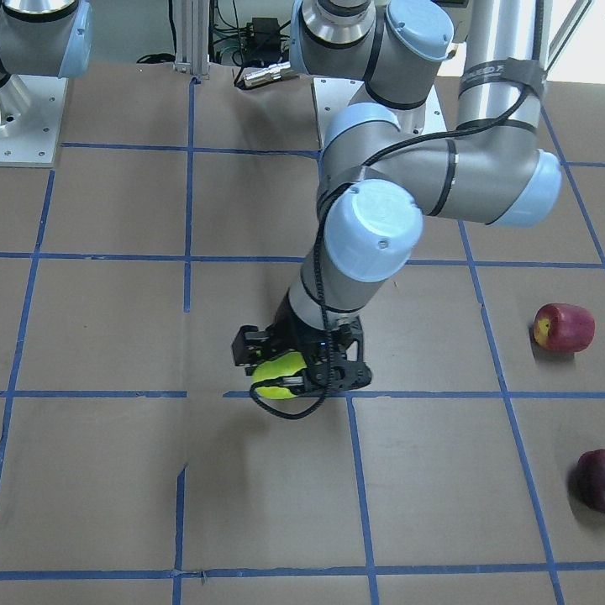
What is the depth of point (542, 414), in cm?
86.5
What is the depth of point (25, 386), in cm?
84.6
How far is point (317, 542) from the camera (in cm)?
76.0
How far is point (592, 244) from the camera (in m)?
1.032
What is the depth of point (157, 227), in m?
0.997
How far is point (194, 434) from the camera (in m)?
0.825
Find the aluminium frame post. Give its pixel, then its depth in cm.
(191, 17), 109.0 cm
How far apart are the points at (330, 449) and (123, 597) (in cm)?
32.9
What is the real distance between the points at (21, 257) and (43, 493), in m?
0.385
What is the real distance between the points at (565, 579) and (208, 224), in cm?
72.3
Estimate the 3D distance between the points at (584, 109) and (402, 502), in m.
0.930
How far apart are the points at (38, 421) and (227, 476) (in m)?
0.278
